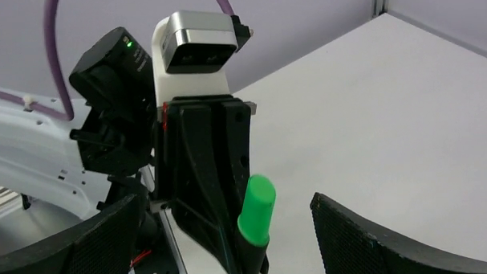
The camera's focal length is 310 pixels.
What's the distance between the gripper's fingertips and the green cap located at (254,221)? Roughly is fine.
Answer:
4 cm from the fingertips.
